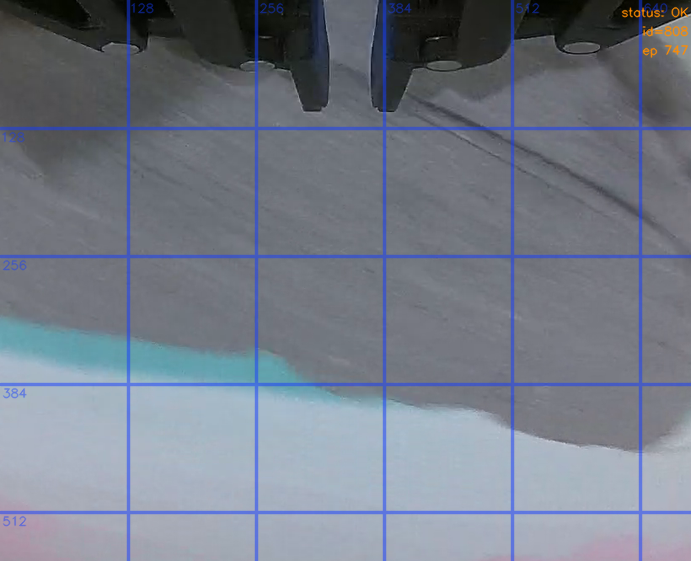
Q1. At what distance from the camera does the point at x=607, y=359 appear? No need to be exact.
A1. ~11 inches

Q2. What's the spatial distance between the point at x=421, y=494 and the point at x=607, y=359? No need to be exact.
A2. ~8 inches

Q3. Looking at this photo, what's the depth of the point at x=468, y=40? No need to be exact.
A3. ~3 inches

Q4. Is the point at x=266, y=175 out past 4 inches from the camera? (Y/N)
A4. Y

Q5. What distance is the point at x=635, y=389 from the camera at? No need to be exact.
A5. ~11 inches

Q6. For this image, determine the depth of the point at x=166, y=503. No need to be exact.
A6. ~18 inches

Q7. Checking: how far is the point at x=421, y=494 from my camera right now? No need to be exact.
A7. ~16 inches

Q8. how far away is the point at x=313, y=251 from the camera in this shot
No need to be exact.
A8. ~9 inches

